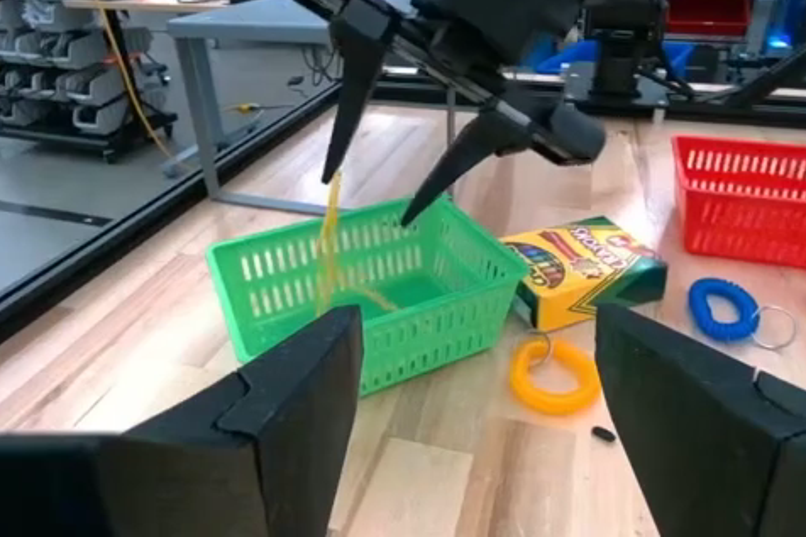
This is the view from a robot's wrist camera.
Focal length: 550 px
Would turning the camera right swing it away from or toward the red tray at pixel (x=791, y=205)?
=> toward
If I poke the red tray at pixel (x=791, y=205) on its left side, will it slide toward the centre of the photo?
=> no
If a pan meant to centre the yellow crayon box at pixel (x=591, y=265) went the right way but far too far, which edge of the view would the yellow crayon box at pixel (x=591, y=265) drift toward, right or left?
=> left
